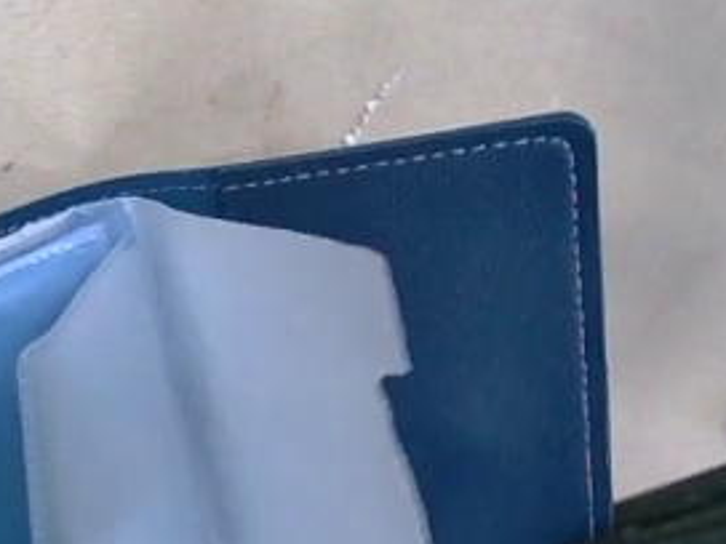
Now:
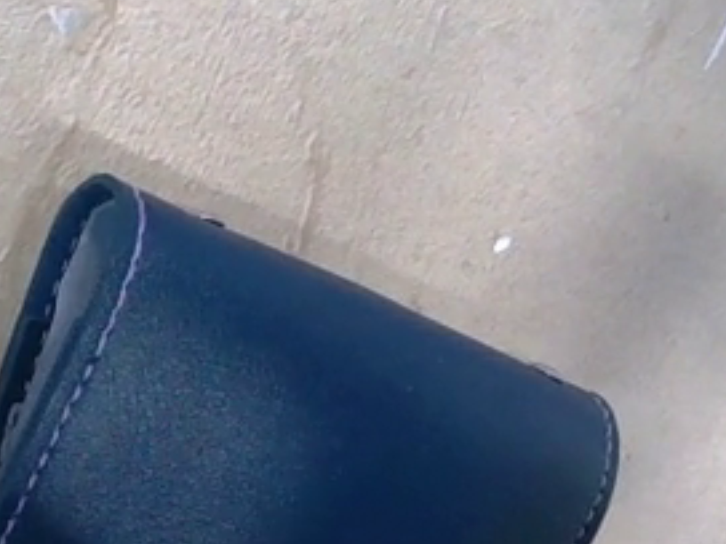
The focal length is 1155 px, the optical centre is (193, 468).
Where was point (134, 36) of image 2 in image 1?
out of view
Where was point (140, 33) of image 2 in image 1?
out of view
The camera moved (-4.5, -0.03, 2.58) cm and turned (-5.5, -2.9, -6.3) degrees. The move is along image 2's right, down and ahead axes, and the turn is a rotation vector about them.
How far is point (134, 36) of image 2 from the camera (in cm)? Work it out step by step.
Match in image 1: out of view, so can't triangulate
Depth ≈ 13.8 cm
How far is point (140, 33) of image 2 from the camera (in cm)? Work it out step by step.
Match in image 1: out of view, so can't triangulate
Depth ≈ 13.9 cm
